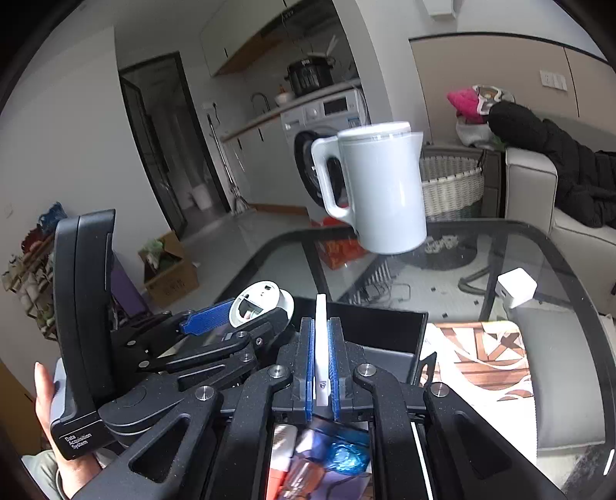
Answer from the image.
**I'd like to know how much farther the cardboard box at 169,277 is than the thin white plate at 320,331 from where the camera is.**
1117 millimetres.

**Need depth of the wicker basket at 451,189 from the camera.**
726 millimetres.

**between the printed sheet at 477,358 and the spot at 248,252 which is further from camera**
The spot at 248,252.

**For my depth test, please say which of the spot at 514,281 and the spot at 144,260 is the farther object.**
The spot at 144,260.

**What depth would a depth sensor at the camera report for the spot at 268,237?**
1711 millimetres.

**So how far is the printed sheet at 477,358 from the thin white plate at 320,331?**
207 millimetres.

